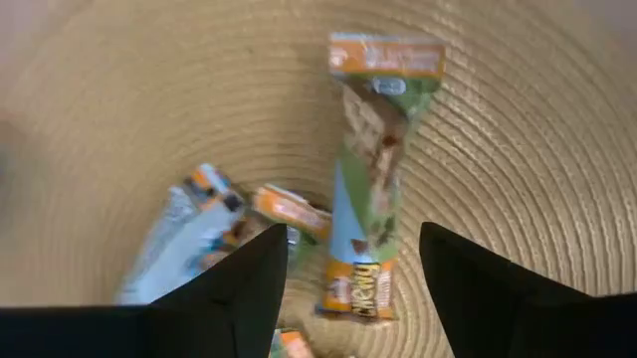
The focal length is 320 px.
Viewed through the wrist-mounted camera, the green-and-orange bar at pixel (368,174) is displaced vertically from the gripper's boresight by 1.1 centimeters up.
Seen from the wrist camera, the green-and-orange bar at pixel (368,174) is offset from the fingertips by 0.9 centimeters right.
